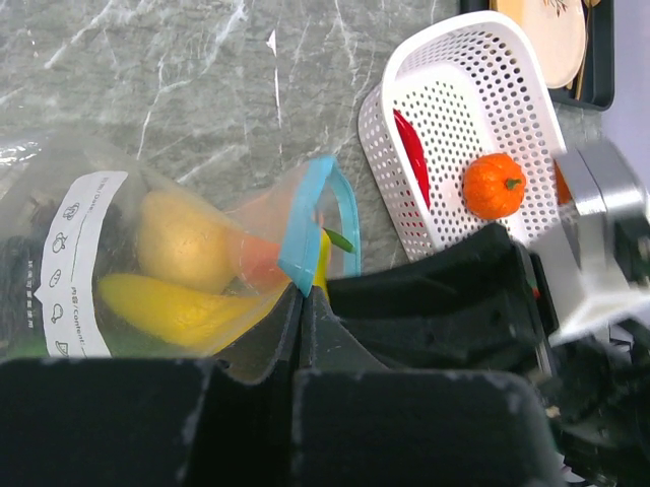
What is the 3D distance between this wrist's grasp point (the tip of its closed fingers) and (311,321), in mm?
44

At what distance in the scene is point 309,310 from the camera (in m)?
0.12

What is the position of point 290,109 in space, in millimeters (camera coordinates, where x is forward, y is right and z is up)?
(403, -33, 139)

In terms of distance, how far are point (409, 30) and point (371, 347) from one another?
1.378ft

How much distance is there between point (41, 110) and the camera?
305 millimetres

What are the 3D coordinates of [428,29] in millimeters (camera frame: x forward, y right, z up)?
(373, 99, 205)

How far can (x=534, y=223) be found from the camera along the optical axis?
0.54m

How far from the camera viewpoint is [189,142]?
357 mm

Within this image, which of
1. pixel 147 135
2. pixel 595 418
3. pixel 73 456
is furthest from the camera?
pixel 147 135

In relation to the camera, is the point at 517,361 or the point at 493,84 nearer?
the point at 517,361

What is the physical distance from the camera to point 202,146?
36.2cm

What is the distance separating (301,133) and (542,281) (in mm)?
288

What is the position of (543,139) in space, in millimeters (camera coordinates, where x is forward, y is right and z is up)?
(481, 269, 130)

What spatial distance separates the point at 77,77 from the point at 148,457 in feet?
1.22

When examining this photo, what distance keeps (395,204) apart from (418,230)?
0.130 ft

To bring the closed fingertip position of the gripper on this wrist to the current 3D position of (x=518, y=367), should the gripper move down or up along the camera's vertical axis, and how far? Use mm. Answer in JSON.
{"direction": "down", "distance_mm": 34}

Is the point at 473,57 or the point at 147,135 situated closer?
the point at 147,135

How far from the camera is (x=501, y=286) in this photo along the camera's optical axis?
0.19 metres

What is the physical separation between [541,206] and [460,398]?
0.57 metres

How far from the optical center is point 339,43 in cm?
42.9

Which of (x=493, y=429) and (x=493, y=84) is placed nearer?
(x=493, y=429)

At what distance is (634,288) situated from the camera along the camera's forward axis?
0.15m

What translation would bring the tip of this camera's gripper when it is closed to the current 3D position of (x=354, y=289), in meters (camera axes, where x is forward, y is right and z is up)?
(0.074, 0.023, -0.007)

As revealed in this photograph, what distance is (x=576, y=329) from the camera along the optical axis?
0.17m

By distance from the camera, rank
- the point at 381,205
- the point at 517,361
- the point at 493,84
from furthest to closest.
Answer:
the point at 493,84
the point at 381,205
the point at 517,361

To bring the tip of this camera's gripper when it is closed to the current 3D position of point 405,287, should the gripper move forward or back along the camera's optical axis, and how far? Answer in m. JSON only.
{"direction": "forward", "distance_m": 0.066}

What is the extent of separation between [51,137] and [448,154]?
41.6 cm
